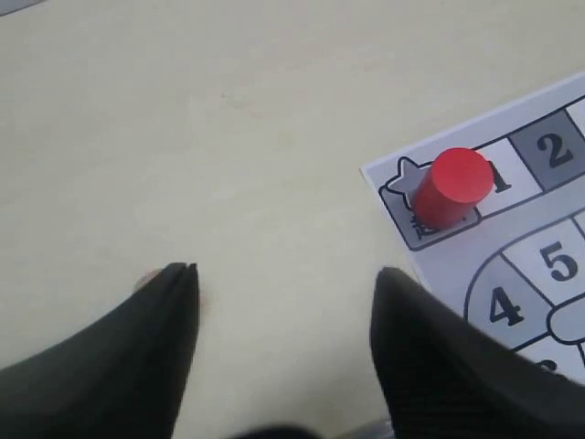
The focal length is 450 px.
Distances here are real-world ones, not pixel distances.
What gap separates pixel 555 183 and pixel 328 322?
17.7 centimetres

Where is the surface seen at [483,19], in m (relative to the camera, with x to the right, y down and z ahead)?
(0.148, -0.138, 0.350)

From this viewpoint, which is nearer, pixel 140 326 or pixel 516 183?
pixel 140 326

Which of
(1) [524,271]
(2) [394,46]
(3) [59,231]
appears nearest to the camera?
(1) [524,271]

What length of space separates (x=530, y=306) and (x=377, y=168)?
128 mm

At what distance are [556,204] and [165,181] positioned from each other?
0.869 feet

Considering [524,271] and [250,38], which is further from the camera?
[250,38]

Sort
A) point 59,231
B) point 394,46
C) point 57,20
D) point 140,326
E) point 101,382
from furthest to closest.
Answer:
1. point 57,20
2. point 394,46
3. point 59,231
4. point 140,326
5. point 101,382

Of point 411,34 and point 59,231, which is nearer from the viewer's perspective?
point 59,231

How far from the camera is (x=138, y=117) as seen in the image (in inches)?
13.50

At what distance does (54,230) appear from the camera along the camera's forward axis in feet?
1.039

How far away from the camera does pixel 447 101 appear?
12.95 inches

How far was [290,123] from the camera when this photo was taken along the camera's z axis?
1.089 feet

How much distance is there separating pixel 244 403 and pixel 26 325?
0.151 m

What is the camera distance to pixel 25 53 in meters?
0.371

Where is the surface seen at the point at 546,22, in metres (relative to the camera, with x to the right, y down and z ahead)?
(0.194, -0.134, 0.345)

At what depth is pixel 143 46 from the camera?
1.198ft

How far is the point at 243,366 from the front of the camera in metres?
0.277

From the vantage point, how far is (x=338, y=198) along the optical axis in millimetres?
310

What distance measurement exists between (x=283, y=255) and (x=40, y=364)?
0.235 metres

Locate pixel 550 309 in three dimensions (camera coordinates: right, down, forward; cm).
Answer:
(15.8, 6.7, 27.6)

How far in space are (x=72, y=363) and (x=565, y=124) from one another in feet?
1.124

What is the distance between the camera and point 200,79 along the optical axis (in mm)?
351
